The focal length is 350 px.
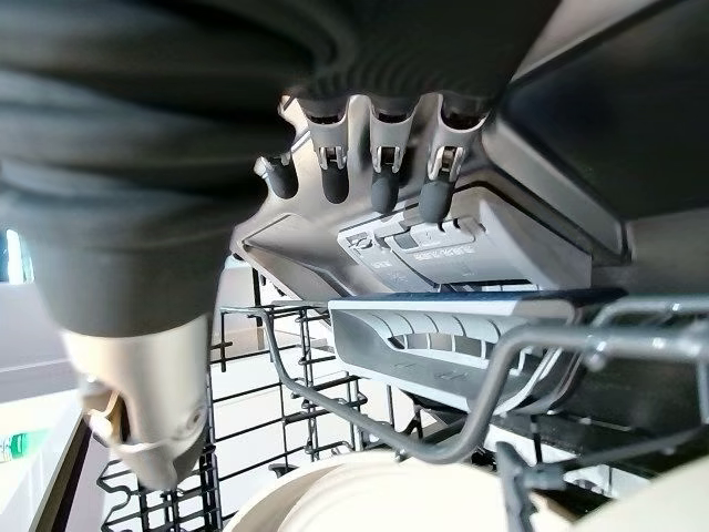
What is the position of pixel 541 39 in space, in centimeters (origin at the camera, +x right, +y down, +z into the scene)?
(5.8, -7.0, 10.0)

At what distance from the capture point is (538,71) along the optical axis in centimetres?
11.0

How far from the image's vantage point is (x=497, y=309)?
0.145 metres

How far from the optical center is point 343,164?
0.489 feet

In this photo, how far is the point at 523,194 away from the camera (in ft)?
0.509

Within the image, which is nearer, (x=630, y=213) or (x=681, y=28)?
(x=681, y=28)

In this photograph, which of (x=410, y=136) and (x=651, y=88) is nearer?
(x=651, y=88)

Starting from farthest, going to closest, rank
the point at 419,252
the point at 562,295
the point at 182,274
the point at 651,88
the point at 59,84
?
the point at 419,252 > the point at 562,295 > the point at 651,88 > the point at 182,274 > the point at 59,84

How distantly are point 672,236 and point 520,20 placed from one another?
15.1 cm

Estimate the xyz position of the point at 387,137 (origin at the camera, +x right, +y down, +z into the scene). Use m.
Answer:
(0.018, -0.054, 0.131)

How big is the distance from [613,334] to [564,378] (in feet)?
0.270

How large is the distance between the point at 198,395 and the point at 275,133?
0.060 m

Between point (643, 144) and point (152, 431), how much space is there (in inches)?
6.73

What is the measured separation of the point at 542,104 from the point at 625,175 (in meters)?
0.047

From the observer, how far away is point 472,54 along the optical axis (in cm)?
7.1

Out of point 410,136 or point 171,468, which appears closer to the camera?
point 171,468

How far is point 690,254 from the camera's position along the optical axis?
162 mm

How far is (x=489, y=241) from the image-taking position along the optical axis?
17.7 centimetres

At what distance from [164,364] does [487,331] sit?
0.474 ft

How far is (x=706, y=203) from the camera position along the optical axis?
0.130 metres

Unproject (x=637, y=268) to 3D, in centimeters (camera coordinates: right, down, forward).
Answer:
(15.8, -0.8, 18.4)

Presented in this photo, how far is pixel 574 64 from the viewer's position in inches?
4.06

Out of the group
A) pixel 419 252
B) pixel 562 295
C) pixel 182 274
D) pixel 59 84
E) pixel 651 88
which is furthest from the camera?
pixel 419 252
